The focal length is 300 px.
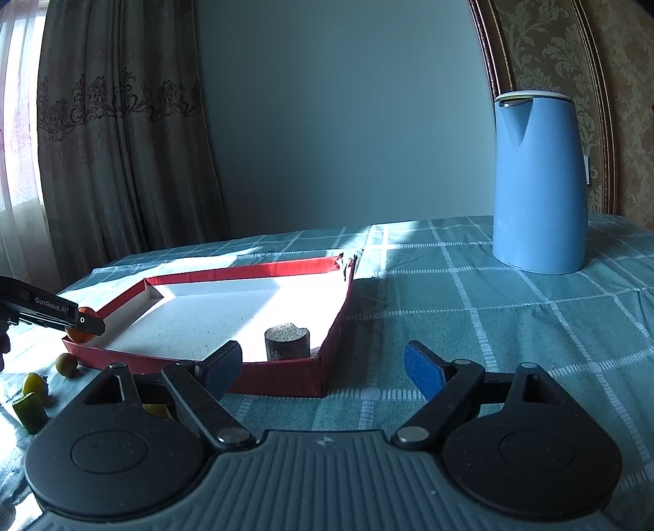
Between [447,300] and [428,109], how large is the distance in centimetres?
87.5

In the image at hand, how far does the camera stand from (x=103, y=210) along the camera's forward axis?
871mm

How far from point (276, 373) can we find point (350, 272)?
15.2 centimetres

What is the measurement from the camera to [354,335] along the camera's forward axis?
0.265 metres

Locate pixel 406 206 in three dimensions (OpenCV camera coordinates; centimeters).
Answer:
(30.6, -24.0, 107.7)

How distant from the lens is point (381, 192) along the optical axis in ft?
3.604

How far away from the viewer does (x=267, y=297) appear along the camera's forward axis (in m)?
0.362

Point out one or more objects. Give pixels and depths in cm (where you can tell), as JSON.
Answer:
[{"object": "short dark cylinder", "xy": [287, 342], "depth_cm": 21.5}, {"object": "small brownish round fruit", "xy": [66, 363]}, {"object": "yellow-green fruit", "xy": [34, 384]}, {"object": "table", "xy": [510, 310], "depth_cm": 25.0}, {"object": "blue kettle", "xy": [540, 184], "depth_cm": 28.7}]

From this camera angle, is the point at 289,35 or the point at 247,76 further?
the point at 247,76

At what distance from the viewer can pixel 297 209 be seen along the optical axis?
1.275 m

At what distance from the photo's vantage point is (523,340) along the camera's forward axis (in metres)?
0.209

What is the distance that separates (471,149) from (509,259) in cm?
70.5

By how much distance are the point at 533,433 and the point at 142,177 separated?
1.280 meters

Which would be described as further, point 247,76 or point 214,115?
point 214,115

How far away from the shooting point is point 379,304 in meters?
0.311

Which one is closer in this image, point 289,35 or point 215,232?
point 289,35

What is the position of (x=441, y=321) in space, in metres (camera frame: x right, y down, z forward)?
(0.107, 0.045, 0.260)

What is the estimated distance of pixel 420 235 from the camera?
1.734 feet
